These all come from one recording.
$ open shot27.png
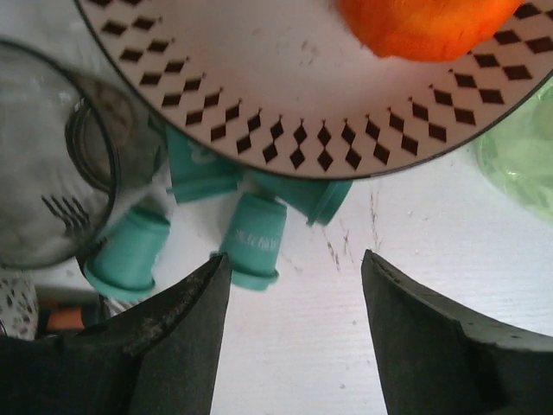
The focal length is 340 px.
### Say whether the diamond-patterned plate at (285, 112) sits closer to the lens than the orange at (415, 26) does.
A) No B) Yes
A) No

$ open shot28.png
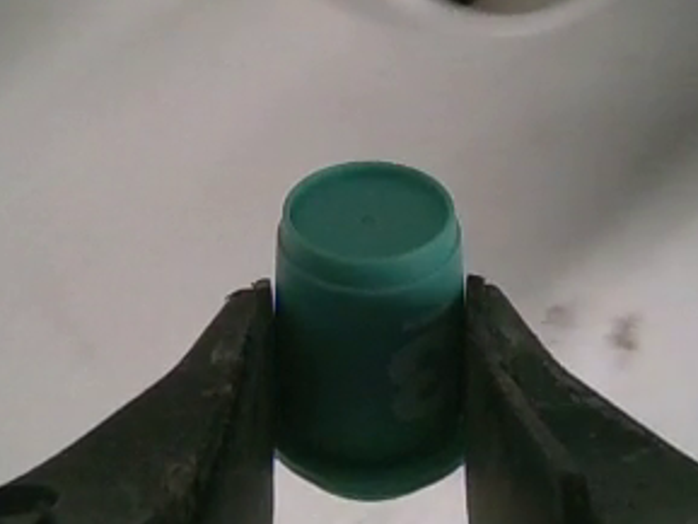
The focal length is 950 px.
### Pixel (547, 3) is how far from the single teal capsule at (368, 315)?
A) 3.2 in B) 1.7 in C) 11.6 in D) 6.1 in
D) 6.1 in

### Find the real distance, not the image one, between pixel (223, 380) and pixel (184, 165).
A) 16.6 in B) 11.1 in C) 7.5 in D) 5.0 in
C) 7.5 in

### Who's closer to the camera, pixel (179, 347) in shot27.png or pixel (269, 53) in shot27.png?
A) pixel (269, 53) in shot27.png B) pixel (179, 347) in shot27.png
B) pixel (179, 347) in shot27.png

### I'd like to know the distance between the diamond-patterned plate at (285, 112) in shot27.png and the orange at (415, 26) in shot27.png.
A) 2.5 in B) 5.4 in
A) 2.5 in

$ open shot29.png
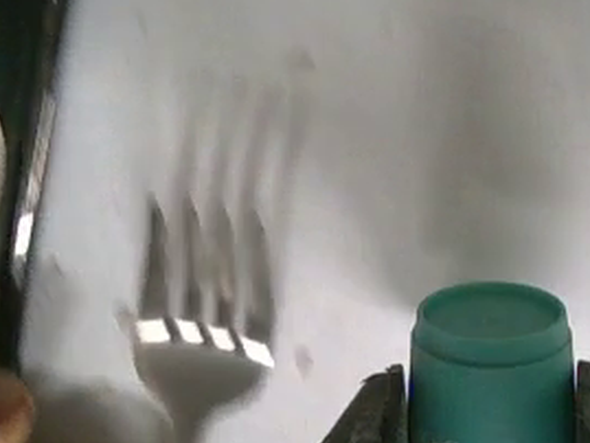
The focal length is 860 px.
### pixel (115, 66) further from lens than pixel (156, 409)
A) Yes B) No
B) No

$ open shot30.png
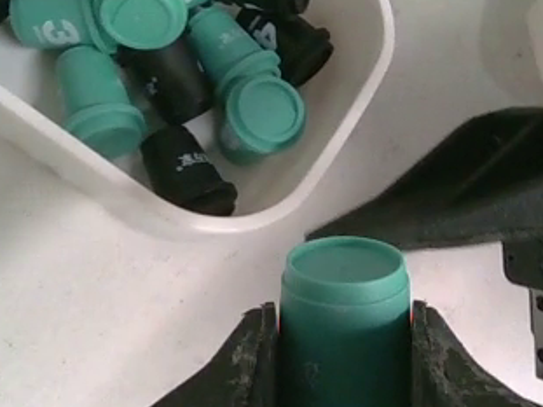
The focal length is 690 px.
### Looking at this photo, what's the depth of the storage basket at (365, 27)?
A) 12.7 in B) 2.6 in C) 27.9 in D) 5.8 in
A) 12.7 in

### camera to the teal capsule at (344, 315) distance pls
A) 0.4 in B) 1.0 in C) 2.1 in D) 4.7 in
D) 4.7 in

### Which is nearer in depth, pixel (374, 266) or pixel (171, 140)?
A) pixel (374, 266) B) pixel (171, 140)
A) pixel (374, 266)

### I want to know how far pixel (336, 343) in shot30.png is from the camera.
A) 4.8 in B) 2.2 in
A) 4.8 in

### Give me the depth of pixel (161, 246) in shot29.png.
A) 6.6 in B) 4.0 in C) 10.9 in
A) 6.6 in

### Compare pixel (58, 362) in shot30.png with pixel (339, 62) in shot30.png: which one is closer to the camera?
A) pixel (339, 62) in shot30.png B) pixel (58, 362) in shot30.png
B) pixel (58, 362) in shot30.png

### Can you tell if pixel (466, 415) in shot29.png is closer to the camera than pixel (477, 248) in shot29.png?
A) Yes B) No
A) Yes

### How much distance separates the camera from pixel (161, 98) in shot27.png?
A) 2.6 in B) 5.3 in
B) 5.3 in

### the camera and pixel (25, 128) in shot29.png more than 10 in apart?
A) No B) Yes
A) No

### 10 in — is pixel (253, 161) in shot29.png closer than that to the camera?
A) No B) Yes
B) Yes

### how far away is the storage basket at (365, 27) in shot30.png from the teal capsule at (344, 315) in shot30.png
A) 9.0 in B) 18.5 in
A) 9.0 in

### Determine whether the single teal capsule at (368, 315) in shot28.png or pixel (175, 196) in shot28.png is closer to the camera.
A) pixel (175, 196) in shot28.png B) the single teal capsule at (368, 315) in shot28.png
B) the single teal capsule at (368, 315) in shot28.png

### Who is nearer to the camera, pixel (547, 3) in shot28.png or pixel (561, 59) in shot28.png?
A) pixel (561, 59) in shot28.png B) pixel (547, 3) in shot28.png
B) pixel (547, 3) in shot28.png

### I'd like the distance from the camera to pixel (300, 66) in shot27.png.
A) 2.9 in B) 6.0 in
B) 6.0 in

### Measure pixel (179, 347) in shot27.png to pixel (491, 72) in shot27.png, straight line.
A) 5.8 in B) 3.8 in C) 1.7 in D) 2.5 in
A) 5.8 in

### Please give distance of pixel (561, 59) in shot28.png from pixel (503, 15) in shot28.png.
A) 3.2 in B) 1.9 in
A) 3.2 in

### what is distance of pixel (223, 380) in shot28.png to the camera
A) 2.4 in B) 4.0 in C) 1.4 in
B) 4.0 in

